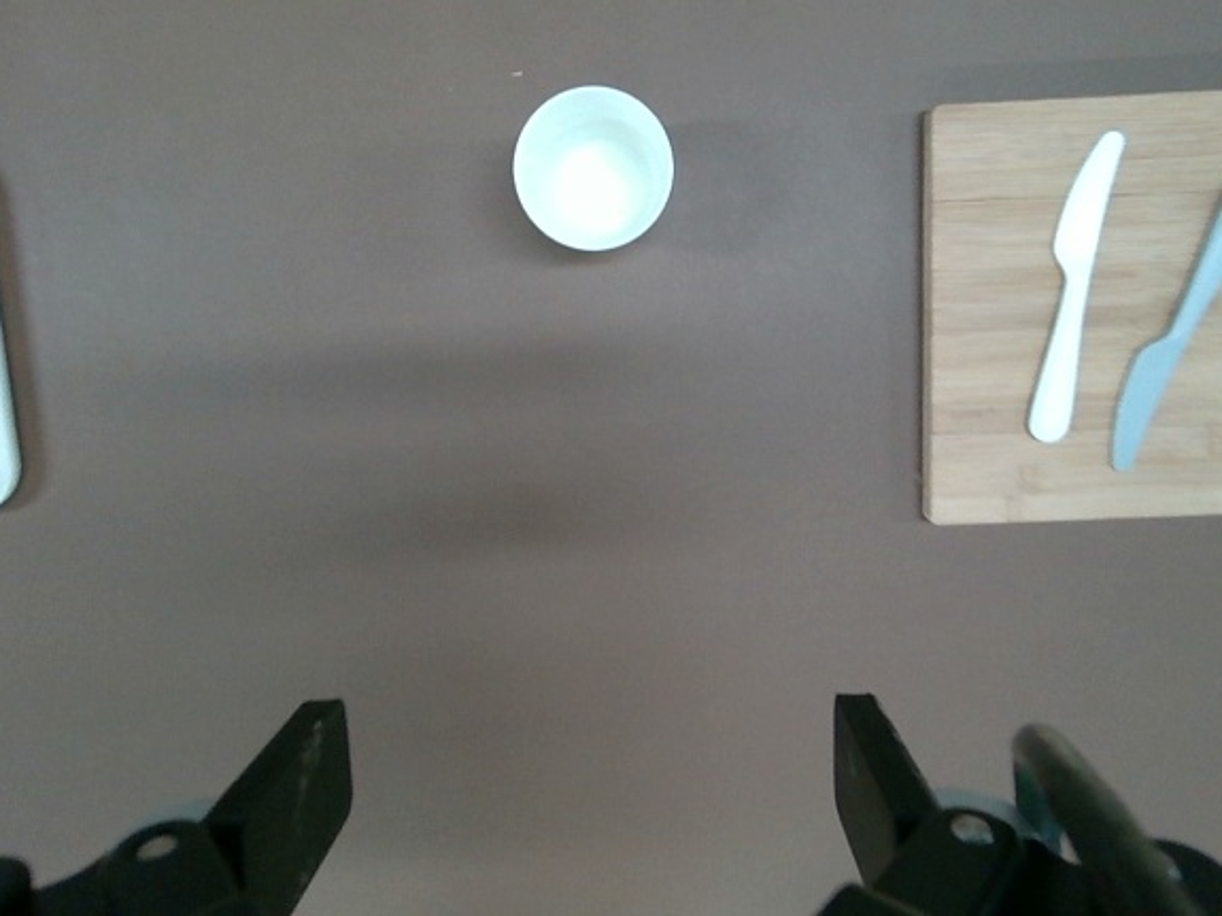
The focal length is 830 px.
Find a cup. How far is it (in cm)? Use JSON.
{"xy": [593, 151], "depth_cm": 44.5}
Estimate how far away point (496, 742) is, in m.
0.53
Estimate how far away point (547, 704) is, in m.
0.52
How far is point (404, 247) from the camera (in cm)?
47.7
